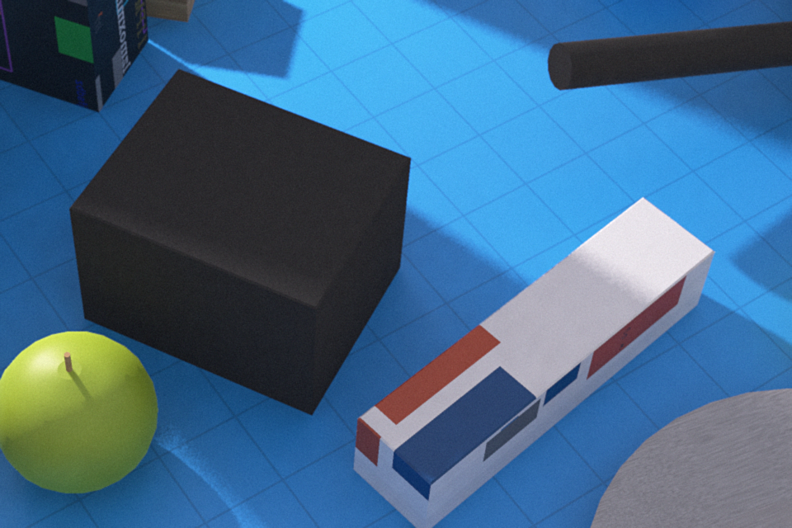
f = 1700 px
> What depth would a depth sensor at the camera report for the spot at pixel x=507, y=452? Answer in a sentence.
From the viewpoint of this photo, the spot at pixel x=507, y=452 is 71.3 cm away.
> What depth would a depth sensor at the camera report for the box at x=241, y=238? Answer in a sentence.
From the viewpoint of this photo, the box at x=241, y=238 is 69.1 cm away.
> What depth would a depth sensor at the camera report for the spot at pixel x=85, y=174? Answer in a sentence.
From the viewpoint of this photo, the spot at pixel x=85, y=174 is 80.9 cm away.
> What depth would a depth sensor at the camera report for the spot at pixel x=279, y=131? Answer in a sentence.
From the viewpoint of this photo, the spot at pixel x=279, y=131 is 72.9 cm away.
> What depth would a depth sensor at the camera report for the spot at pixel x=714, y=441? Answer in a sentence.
From the viewpoint of this photo, the spot at pixel x=714, y=441 is 71.7 cm away.
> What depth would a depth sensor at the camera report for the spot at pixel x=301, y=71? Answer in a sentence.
From the viewpoint of this photo, the spot at pixel x=301, y=71 is 86.0 cm away.
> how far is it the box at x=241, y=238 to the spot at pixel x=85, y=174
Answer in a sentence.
Measured point to point, the box at x=241, y=238 and the spot at pixel x=85, y=174 are 14.9 cm apart.
